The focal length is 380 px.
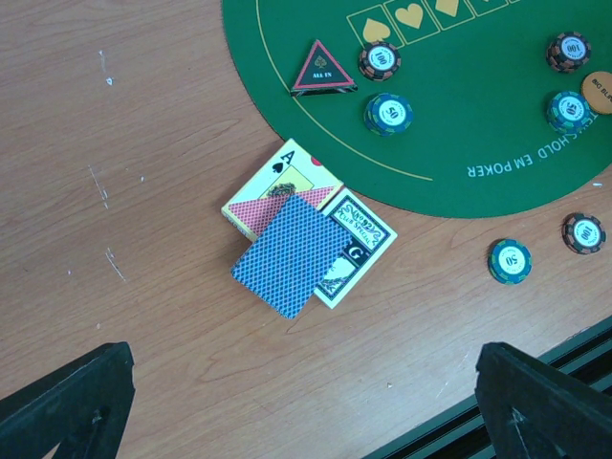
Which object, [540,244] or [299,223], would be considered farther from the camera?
[540,244]

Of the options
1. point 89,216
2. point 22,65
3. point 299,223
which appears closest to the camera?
point 299,223

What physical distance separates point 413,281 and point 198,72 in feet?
0.96

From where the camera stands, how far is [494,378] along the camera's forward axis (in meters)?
0.09

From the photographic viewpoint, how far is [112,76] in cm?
36.5

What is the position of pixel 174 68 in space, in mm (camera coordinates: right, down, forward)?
(-128, -163, 371)

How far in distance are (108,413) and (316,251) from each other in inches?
9.18

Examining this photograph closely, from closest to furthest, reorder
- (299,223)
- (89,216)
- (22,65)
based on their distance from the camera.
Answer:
(299,223) → (89,216) → (22,65)

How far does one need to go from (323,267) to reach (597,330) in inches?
10.82

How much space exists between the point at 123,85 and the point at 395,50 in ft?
0.90

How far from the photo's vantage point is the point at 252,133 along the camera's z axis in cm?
36.4

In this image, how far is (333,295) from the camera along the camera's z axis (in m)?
0.32

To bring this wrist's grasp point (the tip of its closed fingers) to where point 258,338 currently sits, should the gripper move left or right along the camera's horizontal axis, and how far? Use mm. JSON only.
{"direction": "left", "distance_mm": 39}

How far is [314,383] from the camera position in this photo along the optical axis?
32.4cm

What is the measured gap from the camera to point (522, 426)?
0.08 metres

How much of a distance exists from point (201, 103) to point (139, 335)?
0.733 ft

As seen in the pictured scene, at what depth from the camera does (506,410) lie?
3.24 inches

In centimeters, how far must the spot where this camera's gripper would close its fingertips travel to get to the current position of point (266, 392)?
25.0

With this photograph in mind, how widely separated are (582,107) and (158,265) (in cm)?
44.7

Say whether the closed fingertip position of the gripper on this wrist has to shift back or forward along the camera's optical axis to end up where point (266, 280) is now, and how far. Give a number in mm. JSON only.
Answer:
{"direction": "forward", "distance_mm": 208}

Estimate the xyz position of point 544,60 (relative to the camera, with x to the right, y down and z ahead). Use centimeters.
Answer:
(26.3, -18.6, 40.2)

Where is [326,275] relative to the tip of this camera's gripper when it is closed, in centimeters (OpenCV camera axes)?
(2.0, 0.4, 22.7)

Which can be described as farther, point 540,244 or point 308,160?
point 540,244

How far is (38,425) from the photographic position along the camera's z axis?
2.43 inches

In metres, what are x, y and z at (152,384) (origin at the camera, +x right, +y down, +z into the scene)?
(-0.127, 0.130, 0.314)

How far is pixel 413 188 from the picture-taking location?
0.36 m

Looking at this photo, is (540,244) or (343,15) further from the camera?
(343,15)
